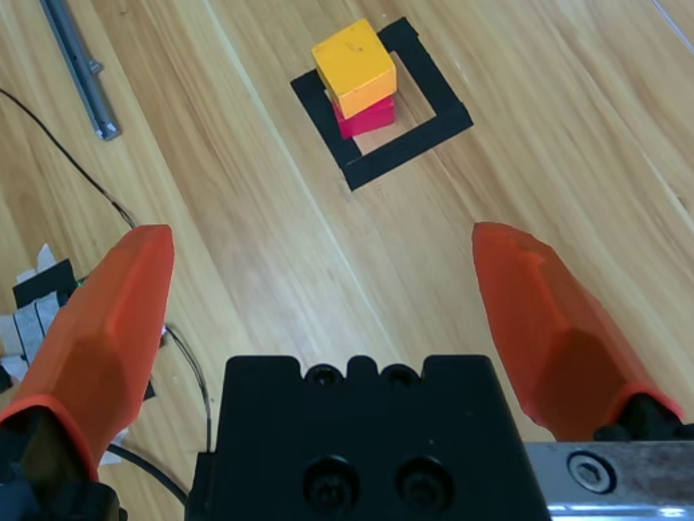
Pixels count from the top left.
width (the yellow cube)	42 mm
